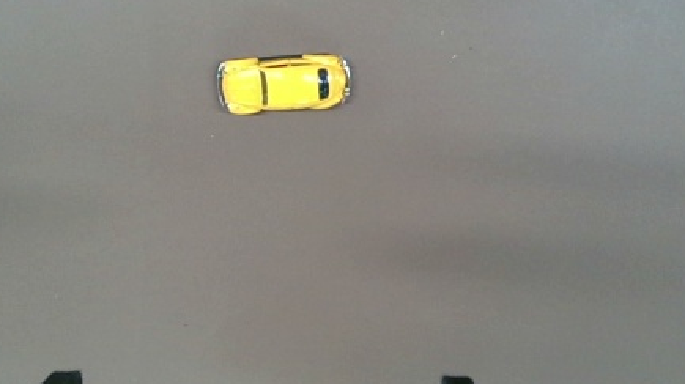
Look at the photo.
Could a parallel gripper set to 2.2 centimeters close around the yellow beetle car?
no
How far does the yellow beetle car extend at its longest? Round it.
11 centimeters
